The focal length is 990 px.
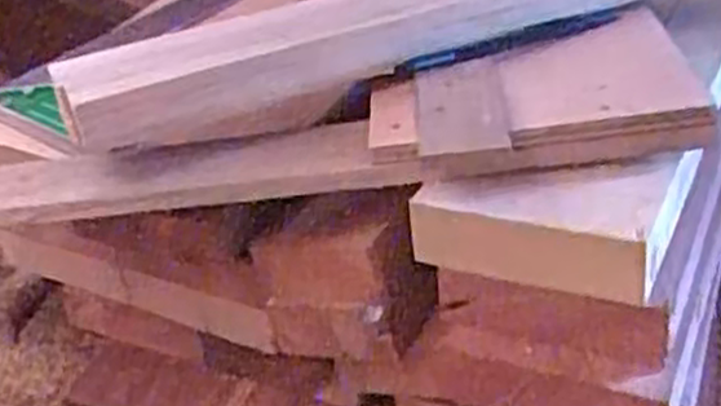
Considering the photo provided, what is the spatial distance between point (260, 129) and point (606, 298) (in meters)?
0.202

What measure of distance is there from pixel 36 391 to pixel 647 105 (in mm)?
744

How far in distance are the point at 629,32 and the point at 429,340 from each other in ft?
0.710

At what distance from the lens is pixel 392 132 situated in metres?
0.496

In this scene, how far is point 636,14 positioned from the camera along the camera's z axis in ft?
1.928

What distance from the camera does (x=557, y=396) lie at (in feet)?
1.584

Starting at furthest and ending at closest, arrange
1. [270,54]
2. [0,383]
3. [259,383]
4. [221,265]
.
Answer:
[0,383], [259,383], [221,265], [270,54]

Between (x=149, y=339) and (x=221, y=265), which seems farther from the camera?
(x=149, y=339)

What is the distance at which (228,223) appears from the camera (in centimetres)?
52.8

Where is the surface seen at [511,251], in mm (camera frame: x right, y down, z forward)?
(70, 22, 460)

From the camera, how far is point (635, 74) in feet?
1.717

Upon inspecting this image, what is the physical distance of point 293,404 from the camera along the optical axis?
1.972ft

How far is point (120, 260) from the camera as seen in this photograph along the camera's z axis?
0.600 metres

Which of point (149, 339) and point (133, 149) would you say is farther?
point (149, 339)

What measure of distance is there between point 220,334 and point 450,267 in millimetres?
188

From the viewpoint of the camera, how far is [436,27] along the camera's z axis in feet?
1.768

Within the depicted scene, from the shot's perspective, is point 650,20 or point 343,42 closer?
point 343,42

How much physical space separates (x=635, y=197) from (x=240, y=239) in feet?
0.686

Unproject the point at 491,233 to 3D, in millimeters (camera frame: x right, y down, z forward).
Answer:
(60, 14, 458)

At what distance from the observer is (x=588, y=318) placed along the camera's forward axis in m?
0.458

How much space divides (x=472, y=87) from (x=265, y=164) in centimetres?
11.6

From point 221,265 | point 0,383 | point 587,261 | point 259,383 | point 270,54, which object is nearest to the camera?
point 587,261

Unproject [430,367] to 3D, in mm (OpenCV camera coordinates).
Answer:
(37, 86, 520)
